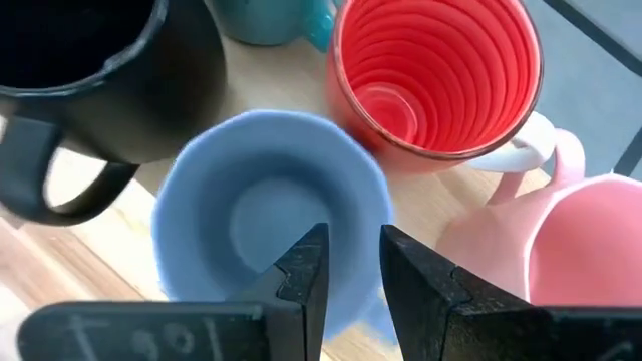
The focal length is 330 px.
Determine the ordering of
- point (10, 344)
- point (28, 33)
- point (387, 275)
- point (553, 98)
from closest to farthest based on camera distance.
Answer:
point (387, 275) < point (28, 33) < point (10, 344) < point (553, 98)

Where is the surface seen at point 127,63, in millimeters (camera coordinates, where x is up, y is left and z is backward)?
(43, 70, -115)

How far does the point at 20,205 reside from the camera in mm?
114

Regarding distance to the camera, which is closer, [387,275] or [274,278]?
[274,278]

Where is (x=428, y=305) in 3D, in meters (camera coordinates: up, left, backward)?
(-0.025, -0.022, -0.066)

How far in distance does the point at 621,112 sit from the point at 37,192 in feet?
4.982

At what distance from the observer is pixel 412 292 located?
0.075m

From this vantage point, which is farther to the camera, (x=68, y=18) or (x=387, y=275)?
(x=68, y=18)

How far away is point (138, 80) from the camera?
12.3 cm

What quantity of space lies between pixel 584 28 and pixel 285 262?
1.525 m

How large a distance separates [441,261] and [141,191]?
32.1 cm

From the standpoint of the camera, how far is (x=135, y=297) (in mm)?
307

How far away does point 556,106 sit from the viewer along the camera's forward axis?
1093mm

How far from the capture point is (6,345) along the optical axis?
0.947 feet

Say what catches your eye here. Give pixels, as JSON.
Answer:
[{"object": "light blue mug", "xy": [260, 217]}, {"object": "red mug", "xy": [431, 81]}, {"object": "pink mug", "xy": [572, 250]}]

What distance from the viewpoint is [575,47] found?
112.6 cm

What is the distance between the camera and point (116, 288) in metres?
0.306

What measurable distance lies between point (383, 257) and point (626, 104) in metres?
1.473
